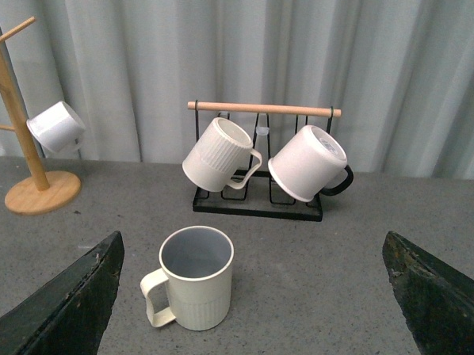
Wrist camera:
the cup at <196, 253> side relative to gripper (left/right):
left
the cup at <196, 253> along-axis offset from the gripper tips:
0.222 m
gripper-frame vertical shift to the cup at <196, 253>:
0.230 m down
